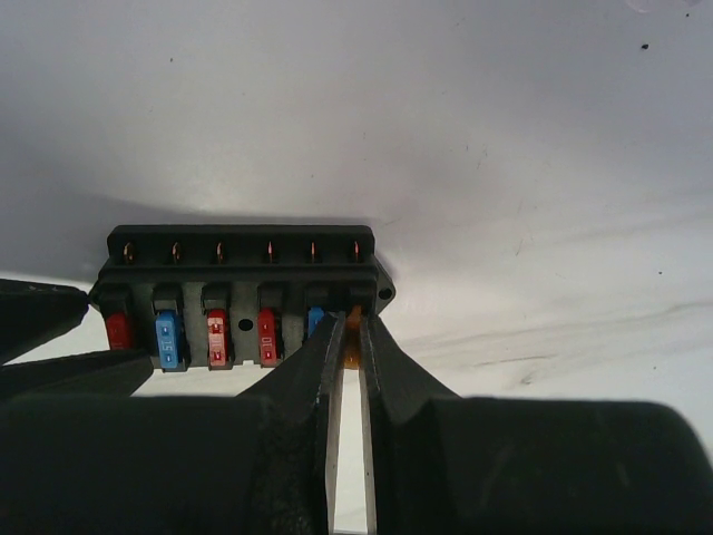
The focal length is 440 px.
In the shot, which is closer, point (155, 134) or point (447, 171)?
point (155, 134)

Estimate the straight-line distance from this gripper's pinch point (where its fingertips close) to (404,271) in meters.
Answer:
0.044

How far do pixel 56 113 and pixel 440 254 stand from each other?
14.2 cm

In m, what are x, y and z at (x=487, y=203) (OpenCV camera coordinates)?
(0.050, -0.026, 0.173)

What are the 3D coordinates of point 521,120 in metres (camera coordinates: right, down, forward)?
(0.059, -0.055, 0.159)

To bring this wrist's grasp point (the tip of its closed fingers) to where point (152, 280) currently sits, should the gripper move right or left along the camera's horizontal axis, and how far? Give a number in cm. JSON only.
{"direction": "left", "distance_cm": 6.0}

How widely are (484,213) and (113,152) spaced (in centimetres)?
13.6

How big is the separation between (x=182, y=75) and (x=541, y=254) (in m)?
0.154

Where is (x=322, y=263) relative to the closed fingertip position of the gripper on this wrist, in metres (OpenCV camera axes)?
(-0.007, -0.020, 0.004)

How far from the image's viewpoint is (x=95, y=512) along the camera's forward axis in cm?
2.9

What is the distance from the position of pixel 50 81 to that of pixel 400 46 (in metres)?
0.109

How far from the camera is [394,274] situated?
0.181m

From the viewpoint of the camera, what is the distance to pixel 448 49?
0.474 feet

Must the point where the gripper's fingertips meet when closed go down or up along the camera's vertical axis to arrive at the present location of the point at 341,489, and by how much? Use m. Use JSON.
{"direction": "down", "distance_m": 0.104}

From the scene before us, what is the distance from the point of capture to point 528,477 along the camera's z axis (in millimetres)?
31

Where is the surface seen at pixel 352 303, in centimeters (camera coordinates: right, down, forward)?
(-0.2, 1.1, 14.8)

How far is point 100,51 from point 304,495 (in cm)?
13.8

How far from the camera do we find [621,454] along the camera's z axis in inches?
1.25

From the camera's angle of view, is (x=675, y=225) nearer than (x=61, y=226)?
No

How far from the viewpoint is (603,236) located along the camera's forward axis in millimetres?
188

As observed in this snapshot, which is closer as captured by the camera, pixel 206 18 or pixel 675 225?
pixel 206 18

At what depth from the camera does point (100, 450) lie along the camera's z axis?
1.23 inches

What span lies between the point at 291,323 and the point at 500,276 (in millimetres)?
95

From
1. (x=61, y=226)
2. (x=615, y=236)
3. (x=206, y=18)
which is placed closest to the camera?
(x=206, y=18)

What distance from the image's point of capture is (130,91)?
0.136 m

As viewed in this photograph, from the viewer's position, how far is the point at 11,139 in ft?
0.451

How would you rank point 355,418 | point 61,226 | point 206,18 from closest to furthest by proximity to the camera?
1. point 206,18
2. point 61,226
3. point 355,418
